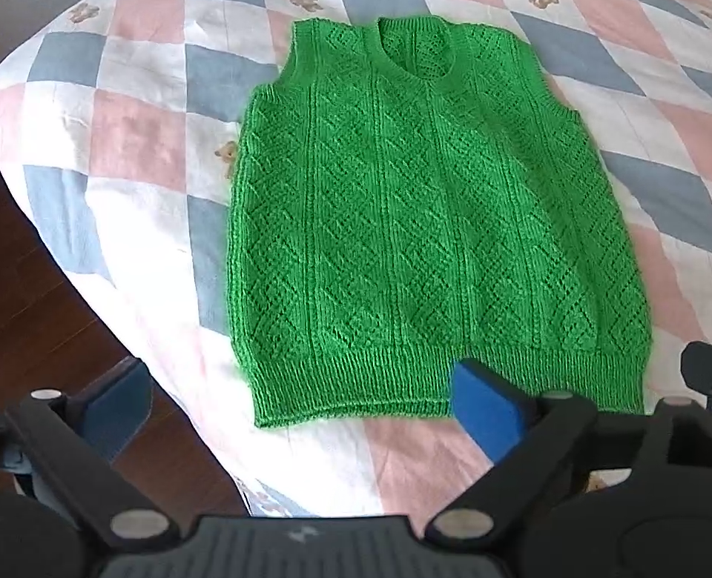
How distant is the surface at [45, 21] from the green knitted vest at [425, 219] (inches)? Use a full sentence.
Going straight from the green knitted vest at [425, 219] to the surface at [45, 21] covers 61.5 inches.
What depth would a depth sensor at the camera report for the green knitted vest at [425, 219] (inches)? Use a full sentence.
From where the picture was taken, the green knitted vest at [425, 219] is about 20.1 inches away.
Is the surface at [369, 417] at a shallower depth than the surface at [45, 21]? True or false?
True
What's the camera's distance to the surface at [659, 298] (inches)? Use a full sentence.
From the viewpoint of this photo, the surface at [659, 298] is 19.1 inches away.
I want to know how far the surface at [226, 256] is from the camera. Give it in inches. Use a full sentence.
Relative to the camera, the surface at [226, 256] sits at a depth of 18.7 inches.
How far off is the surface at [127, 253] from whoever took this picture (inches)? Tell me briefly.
The depth of the surface at [127, 253] is 19.8 inches.
